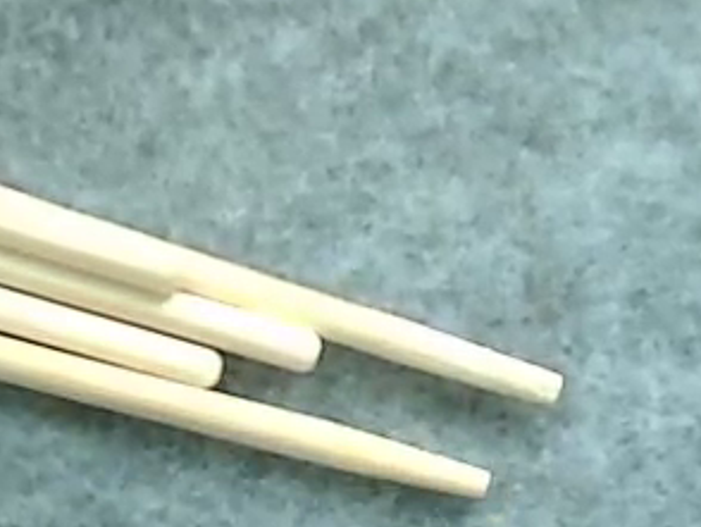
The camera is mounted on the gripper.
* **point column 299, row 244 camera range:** 14.9 cm.
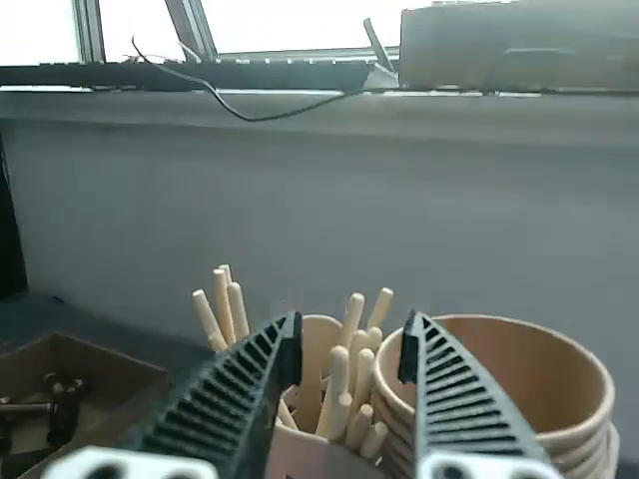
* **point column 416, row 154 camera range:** 36.5 cm.
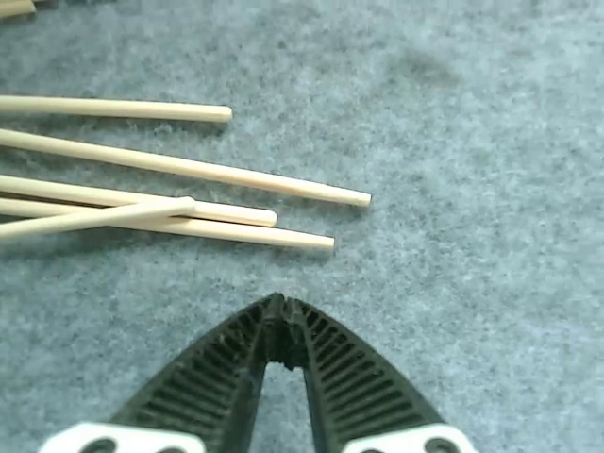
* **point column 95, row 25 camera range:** 16.9 cm.
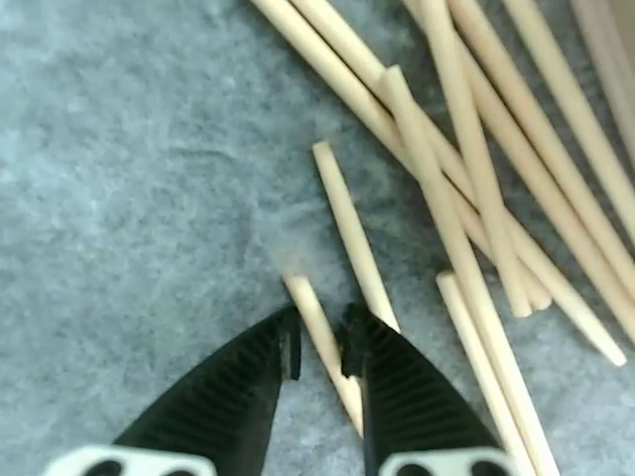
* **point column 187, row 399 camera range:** 8.9 cm.
